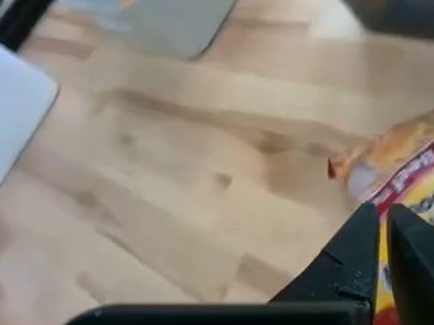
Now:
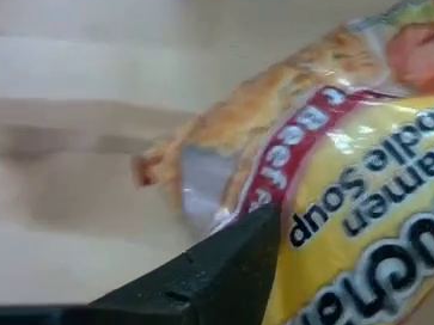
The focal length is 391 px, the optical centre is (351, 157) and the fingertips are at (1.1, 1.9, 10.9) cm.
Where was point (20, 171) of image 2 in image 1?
[267, 159]
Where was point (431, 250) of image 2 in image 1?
out of view
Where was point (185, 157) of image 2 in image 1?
[355, 167]
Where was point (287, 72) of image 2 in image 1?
[421, 126]
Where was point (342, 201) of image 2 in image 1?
[430, 207]
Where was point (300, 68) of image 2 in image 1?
[430, 124]
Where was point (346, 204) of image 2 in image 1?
[432, 209]
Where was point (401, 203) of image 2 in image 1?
out of view
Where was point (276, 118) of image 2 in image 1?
[409, 155]
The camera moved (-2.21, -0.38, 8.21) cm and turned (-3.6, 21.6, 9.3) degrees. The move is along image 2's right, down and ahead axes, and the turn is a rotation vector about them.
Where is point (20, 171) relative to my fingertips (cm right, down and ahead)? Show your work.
Same point in image 1: (267, 159)
Lens distortion: small
Corrected for the turn = (267, 159) rotated by (3.6, -21.6, -9.3) degrees = (90, 162)
Disparity in x = 90 − 20 = 70 px
Pixels from centre = 90 − 351 = -261 px
Depth = (focal length × move right − pixels from centre × move ahead) / disparity = (391 × (-2.21) − (-261) × 8.21) / 70 = (-864.11 − (-2142.81)) / 70 = 1278.7 / 70 = 18.3 cm
Right of the camera ≈ -15.7 cm
Down from the camera ≈ 0.7 cm
Offset = (right, down, depth) − fingertips = (-15.7, 0.7, 18.3) − (1.1, 1.9, 10.9) = (-16.8, -1.2, 7.4) cm
If I closed now, would that point be between the fingertips? no
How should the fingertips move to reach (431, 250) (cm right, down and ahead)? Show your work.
Same point in image 1: out of view, so can't triangulate
Depth ≈ 9.2 cm
Right of the camera = (x − centre x) × depth / focal length = (431 − 351) × 9.2 / 391 = 1.9 cm
Down from the camera = (y − centre y) × depth / focal length = (250 − 157) × 9.2 / 391 = 2.2 cm
Offset = (right, down, depth) − fingertips = (1.9, 2.2, 9.2) − (1.1, 1.9, 10.9) = (0.8, 0.3, -1.7) cm
If I closed now, would that point be between the fingertips? yes
